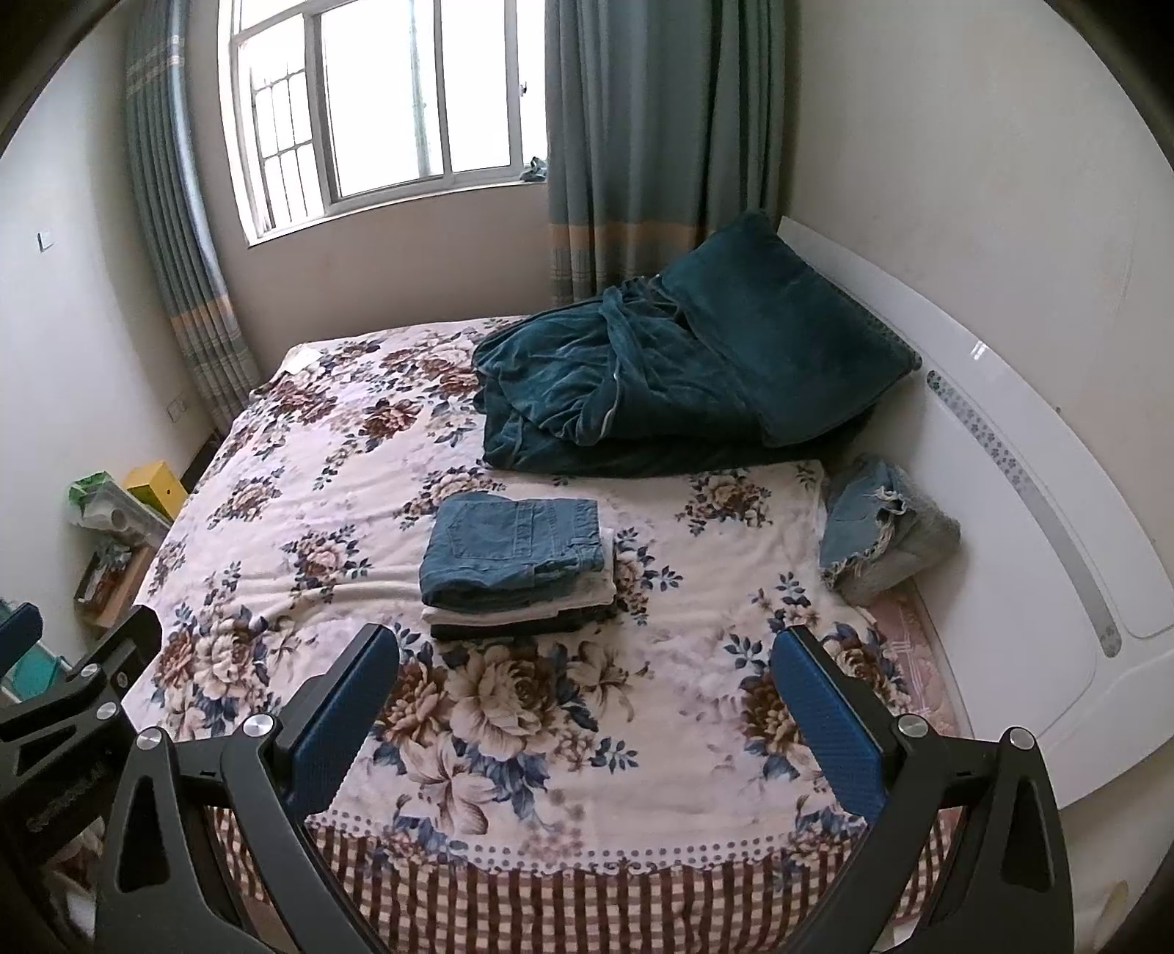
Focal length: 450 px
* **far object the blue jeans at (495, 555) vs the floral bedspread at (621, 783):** the blue jeans
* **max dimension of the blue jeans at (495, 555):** 27 centimetres
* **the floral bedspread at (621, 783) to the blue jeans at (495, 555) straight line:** 38 centimetres
